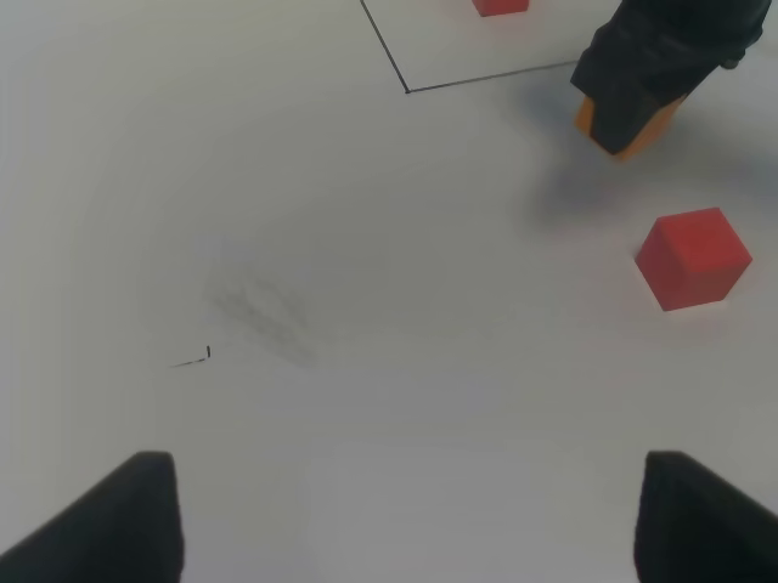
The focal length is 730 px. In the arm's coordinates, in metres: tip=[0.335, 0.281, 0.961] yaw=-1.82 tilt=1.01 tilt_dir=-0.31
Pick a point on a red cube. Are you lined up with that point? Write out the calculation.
Red cube: pixel (693, 258)
Spot straight below the gripper: below the picture
Offset right in the picture ~ 0.181 m
Offset up in the picture ~ 0.203 m
Picture right, in the arm's axes = (cos(yaw), sin(yaw)) = (cos(-1.82), sin(-1.82)) = (-0.247, -0.969)
Picture up, in the arm's axes = (-sin(yaw), cos(yaw)) = (0.969, -0.247)
Move = offset right * picture right + offset up * picture up = 0.181 * (-0.247, -0.969) + 0.203 * (0.969, -0.247) = (0.152, -0.226) m
Target = tip + move = (0.335, 0.281) + (0.152, -0.226) = (0.487, 0.055) m
Length of the move = sqrt(0.152**2 + (-0.226)**2) = 0.272 m
Lined up (within 0.02 m)? 0.272 >= 0.02, so no
